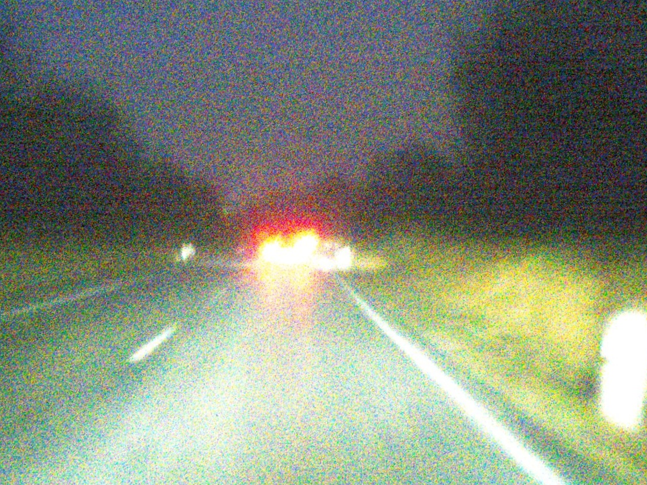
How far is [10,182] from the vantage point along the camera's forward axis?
43.8 meters

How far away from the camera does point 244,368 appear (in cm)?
1095

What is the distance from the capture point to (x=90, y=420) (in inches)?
300

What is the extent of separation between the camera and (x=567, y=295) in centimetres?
1888

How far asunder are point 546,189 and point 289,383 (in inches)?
637

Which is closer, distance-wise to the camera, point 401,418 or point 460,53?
point 401,418

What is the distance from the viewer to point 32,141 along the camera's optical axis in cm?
4576

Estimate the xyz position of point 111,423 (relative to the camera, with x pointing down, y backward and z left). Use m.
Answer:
(1.45, -7.80, 1.78)

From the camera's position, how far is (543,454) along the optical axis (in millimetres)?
6804

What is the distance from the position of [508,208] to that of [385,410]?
22425 millimetres

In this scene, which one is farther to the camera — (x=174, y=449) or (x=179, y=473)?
(x=174, y=449)

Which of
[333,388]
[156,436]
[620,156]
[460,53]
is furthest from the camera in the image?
[460,53]

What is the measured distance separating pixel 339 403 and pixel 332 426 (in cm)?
106

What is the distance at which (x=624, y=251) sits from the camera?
65.3 feet

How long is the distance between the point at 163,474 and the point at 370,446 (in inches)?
65.1

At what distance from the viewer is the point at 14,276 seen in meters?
31.5

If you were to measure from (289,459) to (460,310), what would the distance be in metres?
16.1

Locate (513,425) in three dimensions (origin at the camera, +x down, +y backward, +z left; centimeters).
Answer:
(142, -763, -155)

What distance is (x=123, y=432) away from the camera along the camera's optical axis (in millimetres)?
7319

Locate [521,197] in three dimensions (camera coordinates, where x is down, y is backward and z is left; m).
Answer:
(-1.30, -28.40, -6.02)

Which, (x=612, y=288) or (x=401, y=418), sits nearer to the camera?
(x=401, y=418)

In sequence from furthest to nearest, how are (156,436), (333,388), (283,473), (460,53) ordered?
(460,53) > (333,388) > (156,436) > (283,473)

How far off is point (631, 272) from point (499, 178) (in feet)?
41.9
